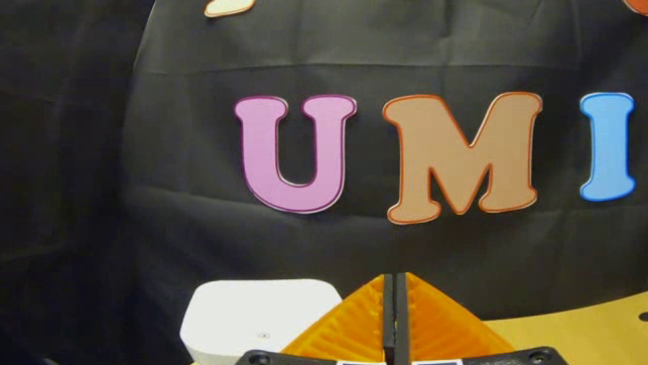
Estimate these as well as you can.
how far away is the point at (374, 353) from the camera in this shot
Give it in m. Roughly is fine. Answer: 0.09 m
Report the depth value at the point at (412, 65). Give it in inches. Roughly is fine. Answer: 24 in
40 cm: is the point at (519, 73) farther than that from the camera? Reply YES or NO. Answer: YES
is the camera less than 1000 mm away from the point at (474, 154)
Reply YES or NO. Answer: YES
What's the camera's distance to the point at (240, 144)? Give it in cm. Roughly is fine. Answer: 75 cm
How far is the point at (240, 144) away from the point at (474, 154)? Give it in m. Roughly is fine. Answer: 0.53 m
